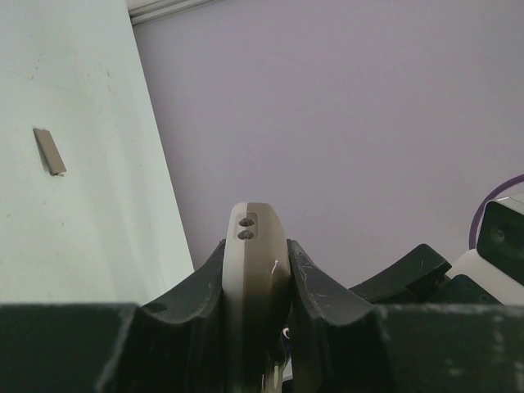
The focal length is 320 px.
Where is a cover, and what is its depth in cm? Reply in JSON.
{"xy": [49, 151], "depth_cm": 38.9}
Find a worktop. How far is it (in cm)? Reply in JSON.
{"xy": [82, 229], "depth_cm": 42.1}
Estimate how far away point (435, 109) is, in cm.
75.3
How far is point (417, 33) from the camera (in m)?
0.749
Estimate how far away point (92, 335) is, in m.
0.033
